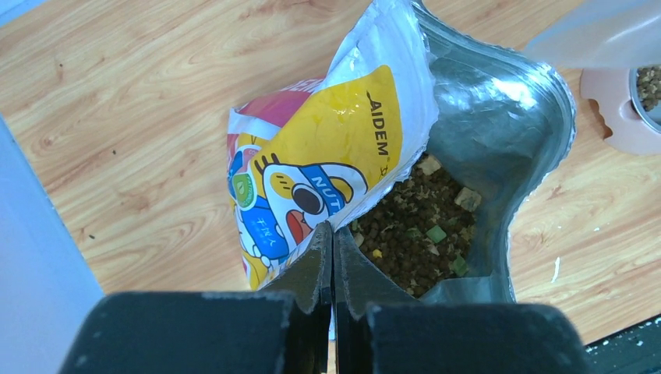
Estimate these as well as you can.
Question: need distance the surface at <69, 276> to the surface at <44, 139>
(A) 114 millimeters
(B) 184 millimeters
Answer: (B)

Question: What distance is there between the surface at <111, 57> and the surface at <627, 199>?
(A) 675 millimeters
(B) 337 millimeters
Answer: (A)

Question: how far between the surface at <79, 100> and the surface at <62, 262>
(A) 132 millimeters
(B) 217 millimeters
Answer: (B)

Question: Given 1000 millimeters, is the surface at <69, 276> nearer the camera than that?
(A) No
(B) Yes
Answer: (B)

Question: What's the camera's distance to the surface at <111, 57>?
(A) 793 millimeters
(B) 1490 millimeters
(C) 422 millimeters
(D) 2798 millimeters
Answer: (C)

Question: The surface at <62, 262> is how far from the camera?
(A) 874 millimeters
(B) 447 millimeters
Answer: (B)

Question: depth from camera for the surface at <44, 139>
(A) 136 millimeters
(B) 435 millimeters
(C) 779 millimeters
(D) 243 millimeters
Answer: (B)

